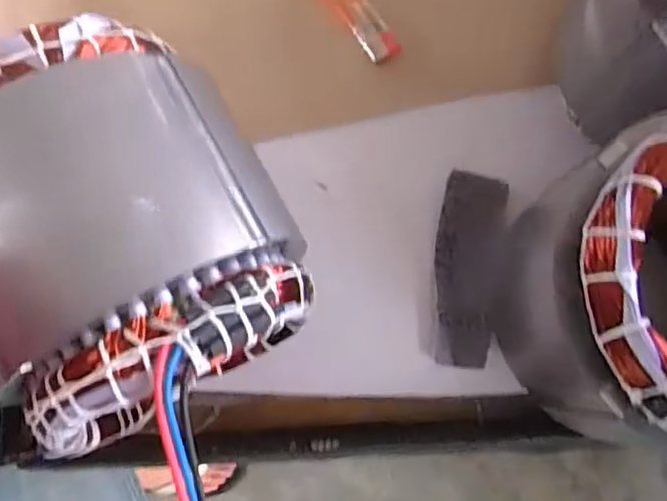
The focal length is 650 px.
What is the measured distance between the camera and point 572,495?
1206 mm

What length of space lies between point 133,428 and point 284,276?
0.442 ft

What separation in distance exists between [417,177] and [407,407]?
143mm

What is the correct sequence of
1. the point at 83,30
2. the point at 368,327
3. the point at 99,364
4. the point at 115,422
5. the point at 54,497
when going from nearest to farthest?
the point at 99,364, the point at 83,30, the point at 115,422, the point at 368,327, the point at 54,497

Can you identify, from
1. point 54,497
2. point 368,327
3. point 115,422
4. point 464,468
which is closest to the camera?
point 115,422

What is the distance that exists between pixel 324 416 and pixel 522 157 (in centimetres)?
20.4

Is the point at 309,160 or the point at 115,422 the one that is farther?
the point at 309,160

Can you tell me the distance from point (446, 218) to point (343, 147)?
0.263 ft

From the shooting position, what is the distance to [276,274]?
27.9 centimetres

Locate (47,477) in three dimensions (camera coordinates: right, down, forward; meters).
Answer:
(-0.210, 0.167, 0.478)

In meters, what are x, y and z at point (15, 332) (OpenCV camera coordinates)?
(-0.128, 0.033, 0.262)

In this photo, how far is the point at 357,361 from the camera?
399 mm

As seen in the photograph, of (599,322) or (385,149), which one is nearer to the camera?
(599,322)

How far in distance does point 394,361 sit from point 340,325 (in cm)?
4.0

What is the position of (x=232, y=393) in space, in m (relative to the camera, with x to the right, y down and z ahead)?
(-0.061, 0.086, 0.392)

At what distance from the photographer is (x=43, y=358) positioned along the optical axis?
0.262 m

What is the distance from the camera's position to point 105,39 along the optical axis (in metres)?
0.293

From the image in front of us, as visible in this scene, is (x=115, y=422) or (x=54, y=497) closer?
(x=115, y=422)

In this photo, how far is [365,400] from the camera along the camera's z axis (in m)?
0.394

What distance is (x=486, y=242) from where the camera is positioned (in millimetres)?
406

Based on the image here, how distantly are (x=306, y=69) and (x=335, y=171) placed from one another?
0.295ft

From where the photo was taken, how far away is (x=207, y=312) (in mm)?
254

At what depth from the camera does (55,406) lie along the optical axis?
0.258 meters
